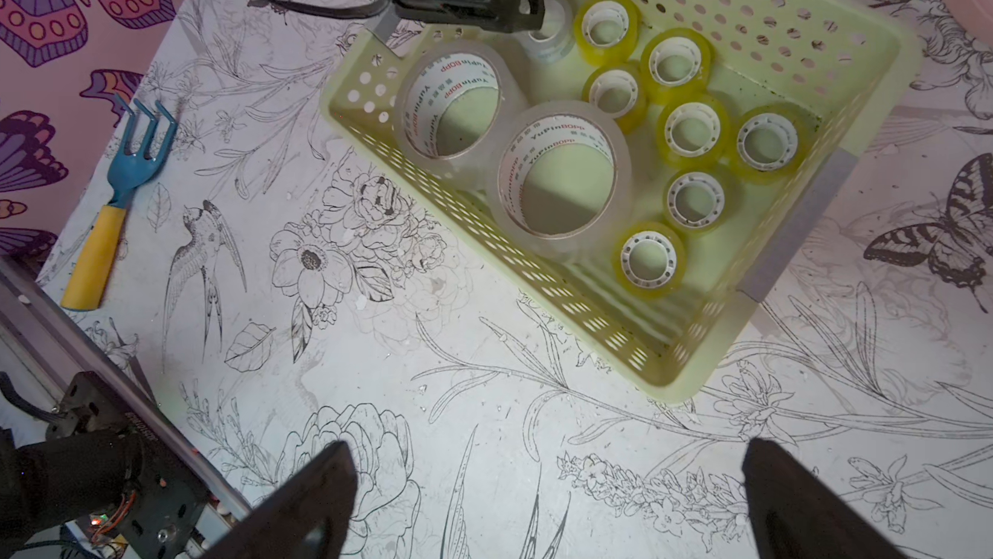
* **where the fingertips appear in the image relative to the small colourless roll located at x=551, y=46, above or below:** below
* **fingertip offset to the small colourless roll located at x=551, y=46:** left 0.00 meters / up 0.07 meters / forward 0.30 meters
